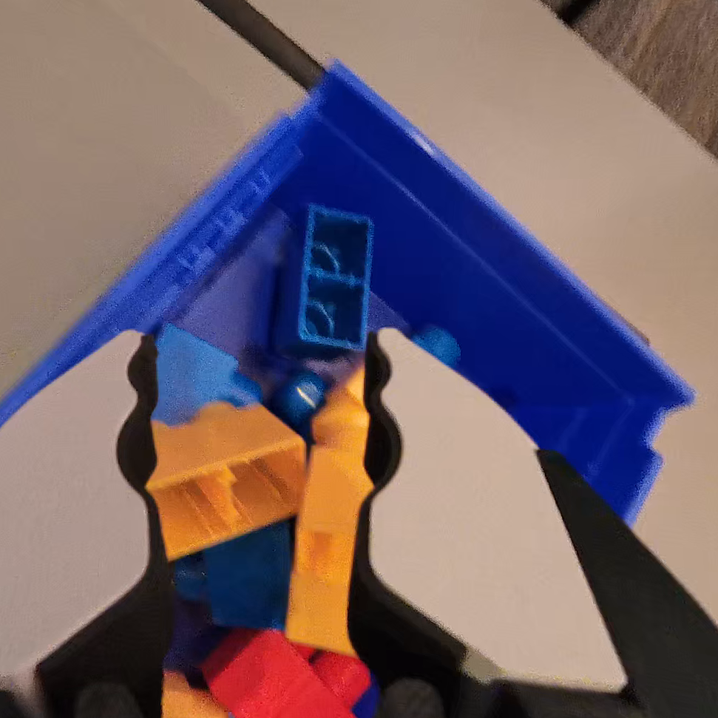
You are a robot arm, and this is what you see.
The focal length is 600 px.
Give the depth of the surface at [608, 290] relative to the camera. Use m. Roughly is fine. 0.42 m
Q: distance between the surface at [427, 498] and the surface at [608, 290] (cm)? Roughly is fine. 37 cm
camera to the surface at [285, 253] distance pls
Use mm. 330 mm
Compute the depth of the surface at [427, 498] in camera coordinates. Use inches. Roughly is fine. 3 in
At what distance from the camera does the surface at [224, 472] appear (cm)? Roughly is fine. 21 cm
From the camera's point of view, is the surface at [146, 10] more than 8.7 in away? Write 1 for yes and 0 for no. 1
